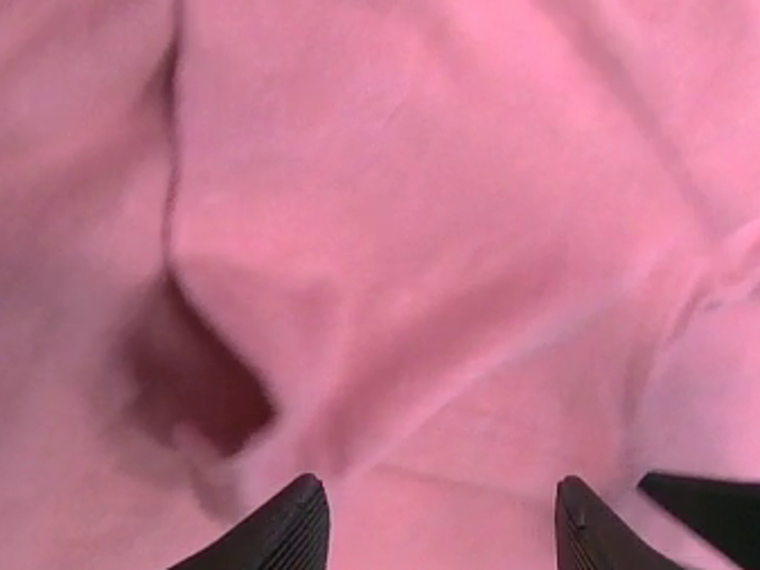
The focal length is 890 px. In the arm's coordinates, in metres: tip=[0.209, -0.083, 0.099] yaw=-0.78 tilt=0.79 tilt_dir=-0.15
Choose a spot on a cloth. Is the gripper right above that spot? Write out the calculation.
Cloth: at (449, 174)
Spot straight below the gripper: (217, 348)
Gap right in the image ≈ 0.069 m
Gap up in the image ≈ 0.031 m
Image right, in the arm's axes = (cos(yaw), sin(yaw)) = (cos(-0.78), sin(-0.78)) = (0.711, -0.703)
Image up, in the arm's axes = (-sin(yaw), cos(yaw)) = (0.703, 0.711)
Move = gap right * image right + gap up * image up = 0.069 * (0.711, -0.703) + 0.031 * (0.703, 0.711) = (0.071, -0.026) m
New position = tip + move = (0.209, -0.083) + (0.071, -0.026) = (0.280, -0.109) m
Distance to move = sqrt(0.071^2 + (-0.026)^2) = 0.076 m
Lined up (within 0.02 m)? 0.076 >= 0.02, so no
